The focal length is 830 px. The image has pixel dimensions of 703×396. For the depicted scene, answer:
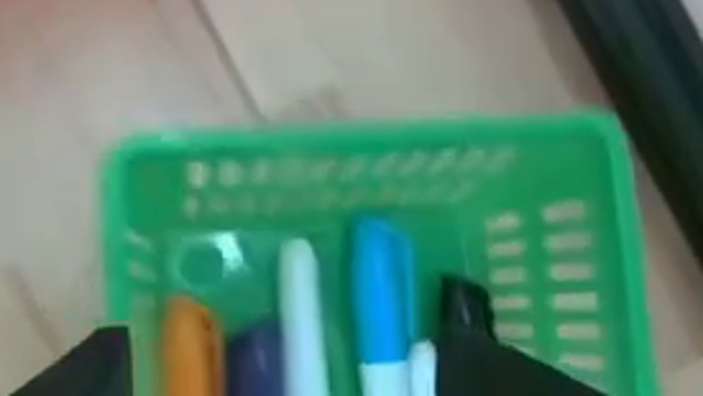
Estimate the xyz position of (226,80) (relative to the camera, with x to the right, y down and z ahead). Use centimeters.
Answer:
(-3.5, -3.2, 22.7)

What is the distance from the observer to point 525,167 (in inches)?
7.96

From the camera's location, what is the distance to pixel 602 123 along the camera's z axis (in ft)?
0.625

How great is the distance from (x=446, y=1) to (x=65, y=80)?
11.1 centimetres

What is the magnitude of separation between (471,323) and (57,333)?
108 millimetres

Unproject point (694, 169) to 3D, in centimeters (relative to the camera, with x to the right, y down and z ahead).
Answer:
(9.1, -0.8, 24.5)

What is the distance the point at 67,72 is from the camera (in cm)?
21.5

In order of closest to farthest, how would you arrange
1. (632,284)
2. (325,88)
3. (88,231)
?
1. (632,284)
2. (88,231)
3. (325,88)

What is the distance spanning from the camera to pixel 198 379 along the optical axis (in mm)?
203

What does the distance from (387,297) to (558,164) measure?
0.054 metres

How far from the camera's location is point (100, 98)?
217 millimetres

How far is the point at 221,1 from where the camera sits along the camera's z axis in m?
0.230

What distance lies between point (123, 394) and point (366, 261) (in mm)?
132

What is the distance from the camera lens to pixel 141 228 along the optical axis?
0.182m

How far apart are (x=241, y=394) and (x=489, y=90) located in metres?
0.112

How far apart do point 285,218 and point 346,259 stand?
0.80 inches

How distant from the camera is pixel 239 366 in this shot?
8.25 inches

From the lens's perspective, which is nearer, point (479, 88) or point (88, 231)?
point (88, 231)

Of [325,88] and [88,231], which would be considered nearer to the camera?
[88,231]

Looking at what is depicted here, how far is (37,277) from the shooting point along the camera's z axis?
20.7 centimetres

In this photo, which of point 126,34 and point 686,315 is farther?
point 686,315

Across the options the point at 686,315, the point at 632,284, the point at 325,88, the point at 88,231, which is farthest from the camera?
the point at 686,315

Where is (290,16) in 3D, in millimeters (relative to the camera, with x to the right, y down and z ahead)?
(-18, -51, 235)
